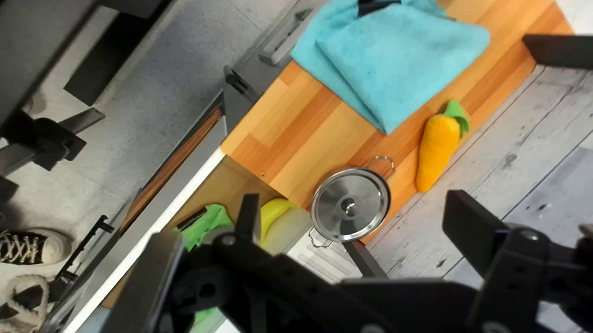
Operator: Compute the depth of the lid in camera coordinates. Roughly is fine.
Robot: ~42 cm
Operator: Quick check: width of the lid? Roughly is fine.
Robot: ~10 cm
